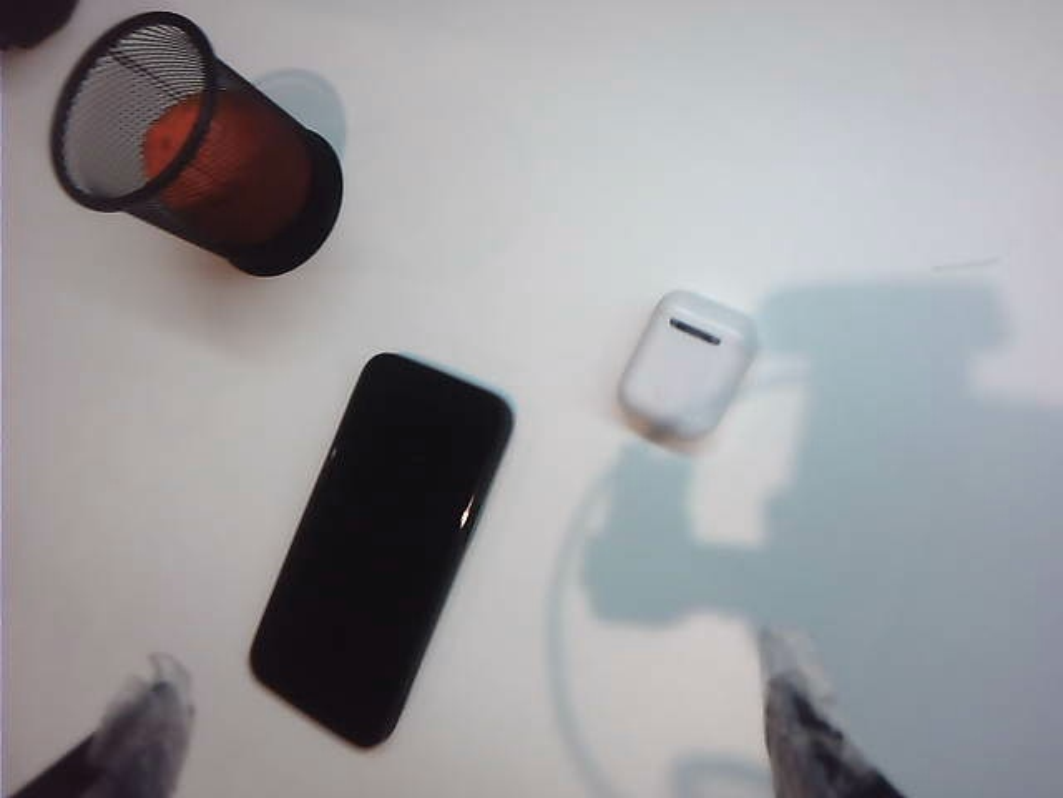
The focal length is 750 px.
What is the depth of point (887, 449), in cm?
28.8
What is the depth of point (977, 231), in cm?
29.0
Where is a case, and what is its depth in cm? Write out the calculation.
Position in the image: (685, 364)
Edges: (639, 342), (734, 392)
Span in pixels = sqrt((734 - 639)^2 + (392 - 342)^2) = 107 px
Physical span: about 4.3 cm
Distance from the camera = focal length * physical span / span in pixels = 750 * 4.3 / 107 = 30.1 cm
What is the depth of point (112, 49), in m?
0.336
